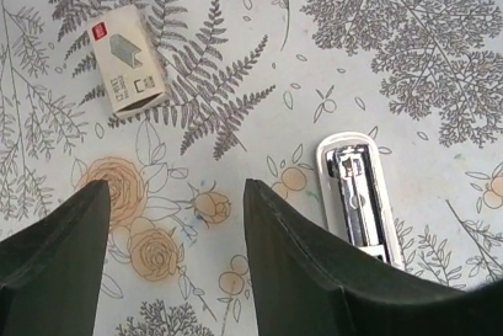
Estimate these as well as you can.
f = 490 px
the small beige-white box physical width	3.2 cm
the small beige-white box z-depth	26.4 cm
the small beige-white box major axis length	5.9 cm
